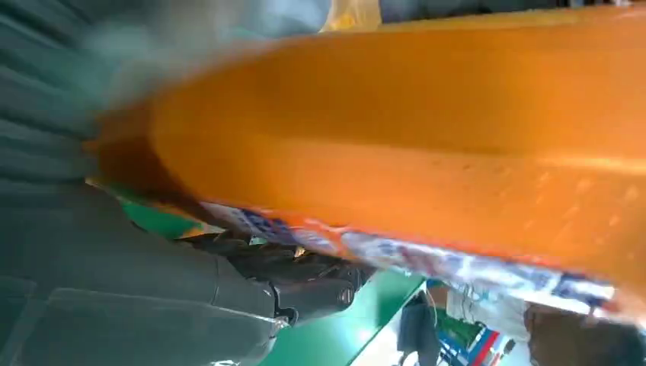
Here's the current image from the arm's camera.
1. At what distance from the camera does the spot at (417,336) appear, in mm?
875 millimetres.
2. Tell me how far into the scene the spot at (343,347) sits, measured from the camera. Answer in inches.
24.7 inches.
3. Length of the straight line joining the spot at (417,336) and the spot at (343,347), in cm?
33.9 centimetres.
